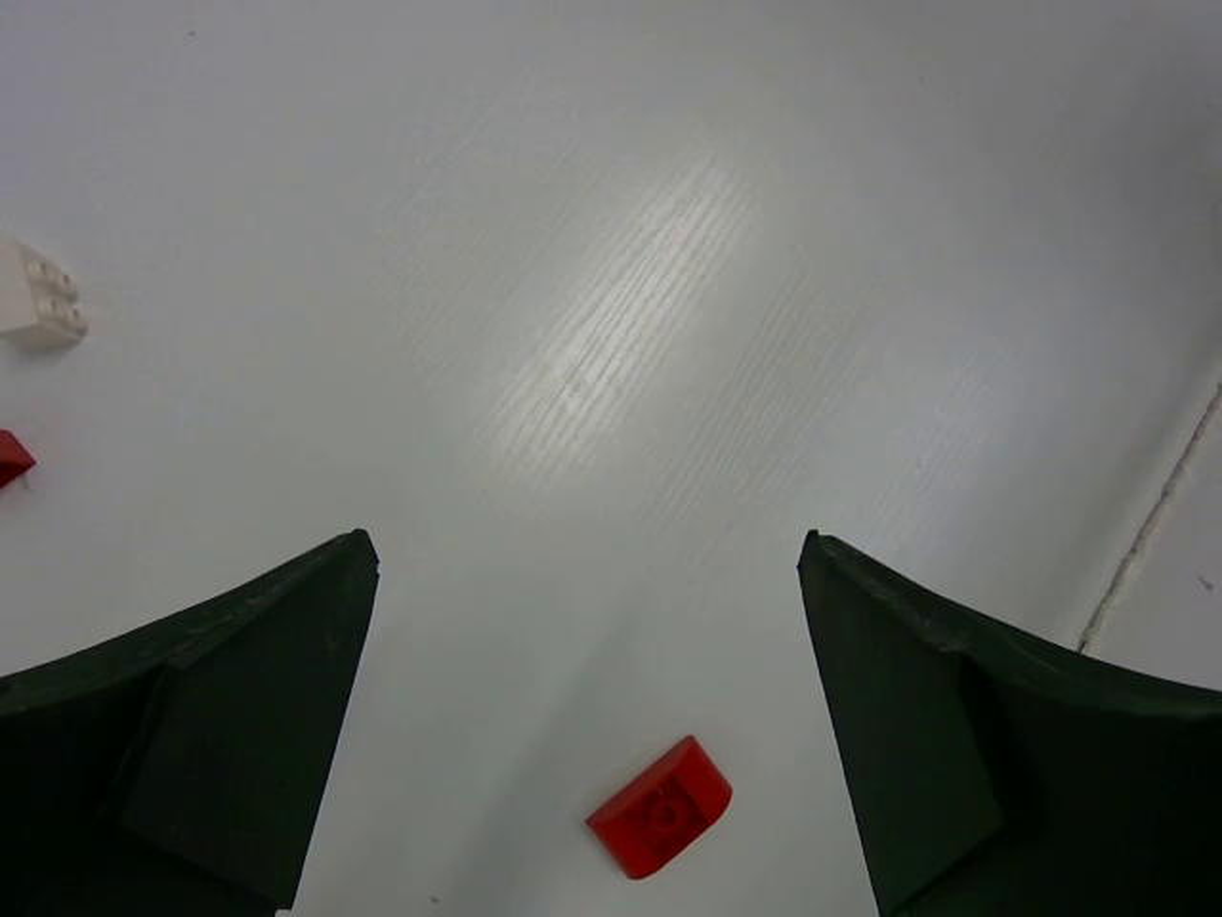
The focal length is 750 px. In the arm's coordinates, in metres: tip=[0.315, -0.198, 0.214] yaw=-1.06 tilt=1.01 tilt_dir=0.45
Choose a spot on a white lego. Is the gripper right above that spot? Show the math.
White lego: at (41, 319)
Where the gripper would land: (560, 556)
Gap right in the image ≈ -0.215 m
Gap up in the image ≈ 0.097 m
Image right, in the arm's axes = (cos(yaw), sin(yaw)) = (cos(-1.06), sin(-1.06)) = (0.489, -0.872)
Image up, in the arm's axes = (-sin(yaw), cos(yaw)) = (0.872, 0.489)
Move = gap right × image right + gap up × image up = -0.215 × (0.489, -0.872) + 0.097 × (0.872, 0.489) = (-0.021, 0.235) m
Target = tip + move = (0.315, -0.198) + (-0.021, 0.235) = (0.294, 0.037) m
Length of the move = √((-0.021)² + 0.235²) = 0.236 m
Lined up (within 0.02 m)? 0.236 ≥ 0.02, so no
